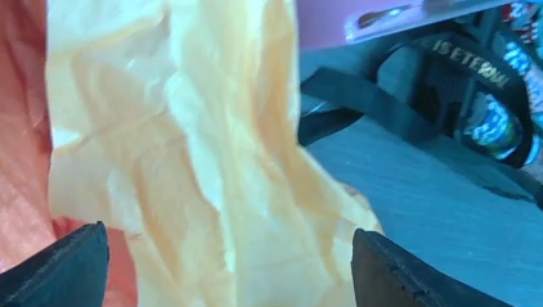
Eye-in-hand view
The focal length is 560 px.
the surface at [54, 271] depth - 0.10m
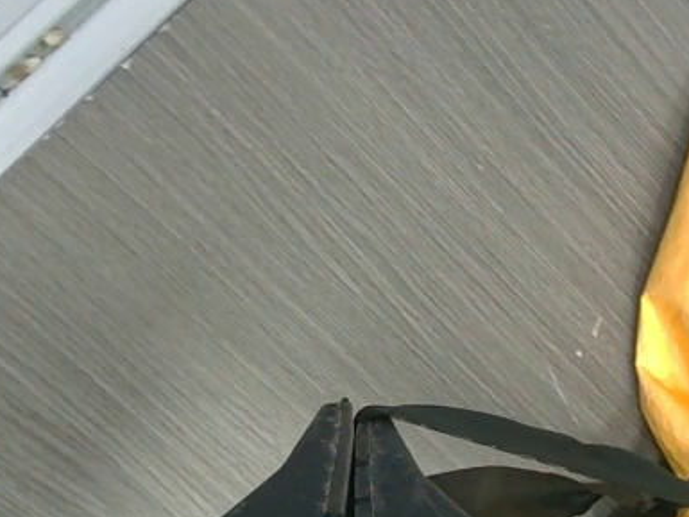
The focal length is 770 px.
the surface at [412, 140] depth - 0.37m
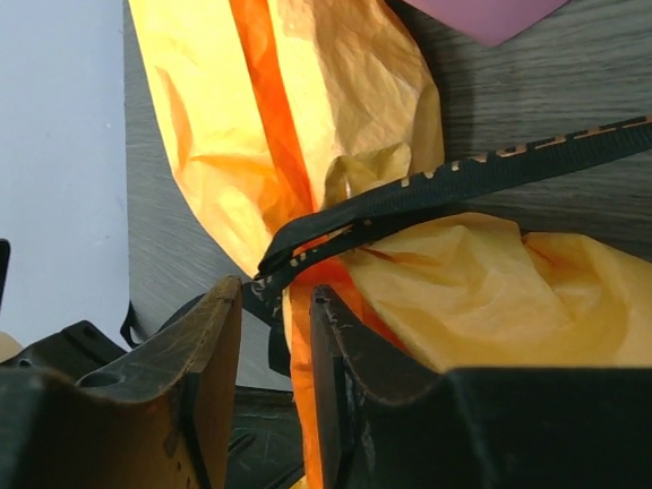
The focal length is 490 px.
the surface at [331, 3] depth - 0.14m
